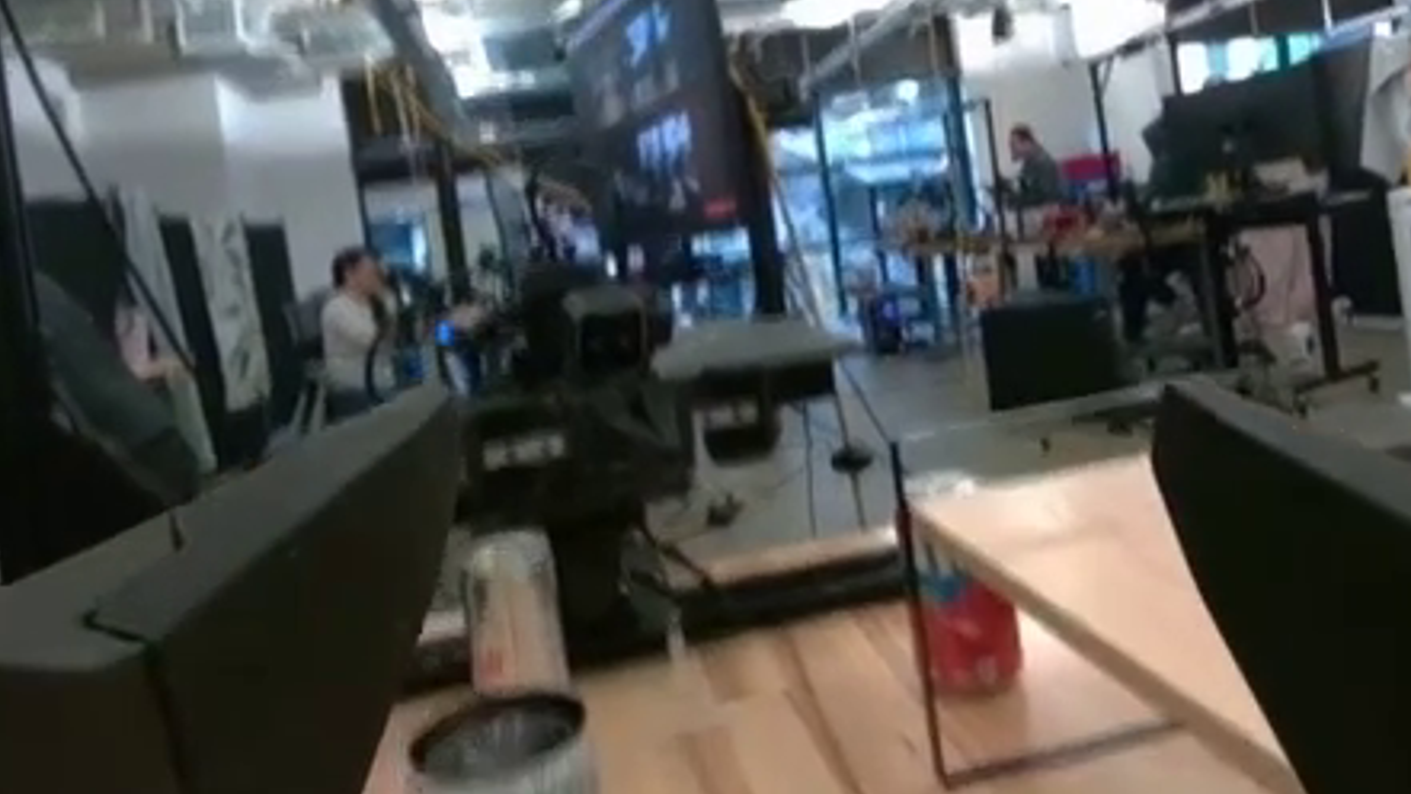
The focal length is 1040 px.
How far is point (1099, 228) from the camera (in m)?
4.741
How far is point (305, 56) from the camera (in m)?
4.686
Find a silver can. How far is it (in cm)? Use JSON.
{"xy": [513, 574], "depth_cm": 56.3}
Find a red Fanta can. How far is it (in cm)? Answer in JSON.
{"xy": [967, 616], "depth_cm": 61.7}
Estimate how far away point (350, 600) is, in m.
0.081
